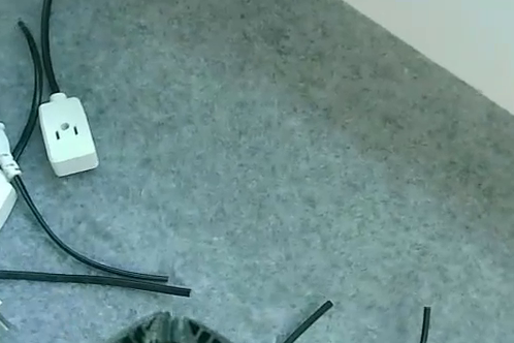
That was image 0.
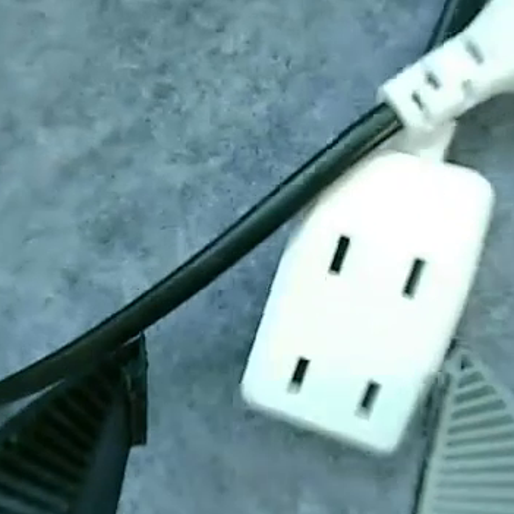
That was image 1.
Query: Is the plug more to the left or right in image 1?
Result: right
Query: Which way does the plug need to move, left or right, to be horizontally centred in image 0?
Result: right
